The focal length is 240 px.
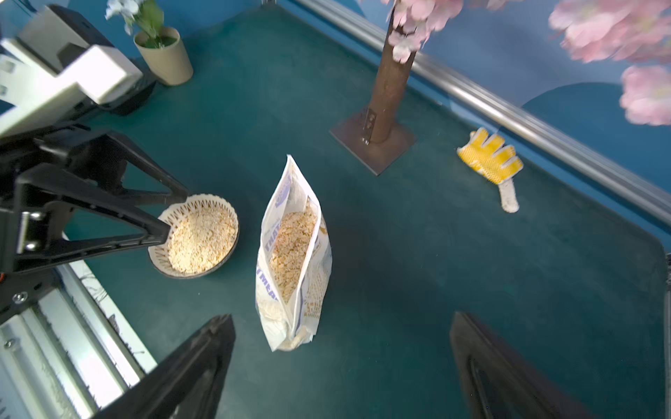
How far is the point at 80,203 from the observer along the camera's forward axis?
0.164 metres

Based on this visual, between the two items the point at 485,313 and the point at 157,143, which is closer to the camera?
the point at 485,313

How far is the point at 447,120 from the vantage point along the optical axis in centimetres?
60.1

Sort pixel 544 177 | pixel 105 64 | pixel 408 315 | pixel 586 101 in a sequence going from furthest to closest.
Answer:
pixel 544 177
pixel 586 101
pixel 408 315
pixel 105 64

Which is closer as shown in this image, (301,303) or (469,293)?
(301,303)

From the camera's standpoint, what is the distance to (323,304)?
361mm

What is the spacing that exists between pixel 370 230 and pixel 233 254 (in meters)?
0.236

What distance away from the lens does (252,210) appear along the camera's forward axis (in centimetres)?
42.1

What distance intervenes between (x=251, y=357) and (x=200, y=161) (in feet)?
1.107

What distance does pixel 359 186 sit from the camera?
473mm

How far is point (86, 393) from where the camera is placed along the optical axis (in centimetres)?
28.0

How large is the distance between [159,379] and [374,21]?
79.0 centimetres

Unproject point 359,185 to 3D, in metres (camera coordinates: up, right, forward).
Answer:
(0.030, 0.049, 0.474)

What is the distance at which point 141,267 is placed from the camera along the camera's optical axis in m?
0.355

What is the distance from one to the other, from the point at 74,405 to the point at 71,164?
11.25 inches

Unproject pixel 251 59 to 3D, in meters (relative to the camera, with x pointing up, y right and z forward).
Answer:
(0.352, -0.222, 0.628)

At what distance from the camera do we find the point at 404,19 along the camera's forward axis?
290mm

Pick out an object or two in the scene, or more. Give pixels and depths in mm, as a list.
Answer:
- breakfast bowl [203,198]: 364 mm
